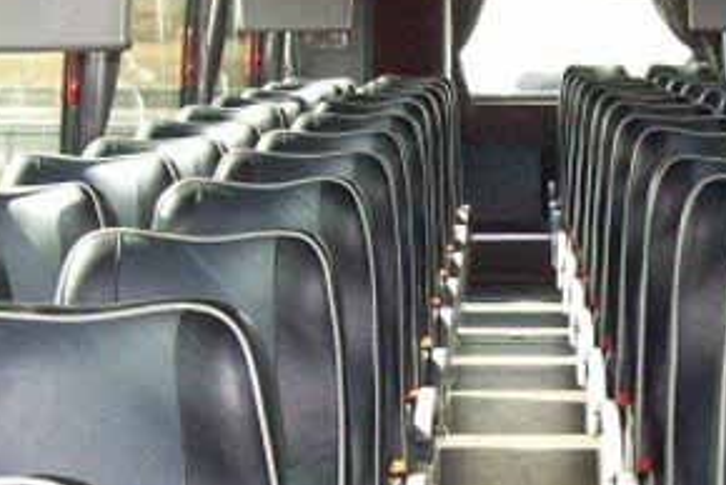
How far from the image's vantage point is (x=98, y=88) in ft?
27.9

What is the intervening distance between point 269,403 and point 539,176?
570 inches

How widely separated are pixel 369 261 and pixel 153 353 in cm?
161

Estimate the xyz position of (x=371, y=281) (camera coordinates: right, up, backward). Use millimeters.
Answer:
(21, -91, -3986)

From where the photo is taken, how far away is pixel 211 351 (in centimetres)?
240

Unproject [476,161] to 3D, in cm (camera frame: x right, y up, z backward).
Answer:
(116, 83, -1718)

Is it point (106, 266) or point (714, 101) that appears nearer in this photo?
point (106, 266)

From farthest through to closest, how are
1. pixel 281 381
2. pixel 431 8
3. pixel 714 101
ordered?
pixel 431 8 > pixel 714 101 > pixel 281 381

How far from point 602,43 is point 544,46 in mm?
631

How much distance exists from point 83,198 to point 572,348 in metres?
6.40

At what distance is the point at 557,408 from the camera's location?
8.91 metres

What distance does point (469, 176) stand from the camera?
17062 mm

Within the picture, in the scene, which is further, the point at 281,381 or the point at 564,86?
the point at 564,86

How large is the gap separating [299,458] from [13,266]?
1.51 meters

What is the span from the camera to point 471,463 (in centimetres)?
780

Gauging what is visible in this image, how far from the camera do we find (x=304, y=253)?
128 inches

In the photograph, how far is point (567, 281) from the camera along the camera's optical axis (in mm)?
10804

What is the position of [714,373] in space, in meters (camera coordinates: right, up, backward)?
(0.80, -0.30, -3.81)

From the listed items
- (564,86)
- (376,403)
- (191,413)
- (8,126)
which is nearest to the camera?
(191,413)

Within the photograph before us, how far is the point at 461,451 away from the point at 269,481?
5.67 meters

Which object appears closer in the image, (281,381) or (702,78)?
(281,381)

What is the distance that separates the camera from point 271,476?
243cm

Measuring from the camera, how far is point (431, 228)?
8.35 meters
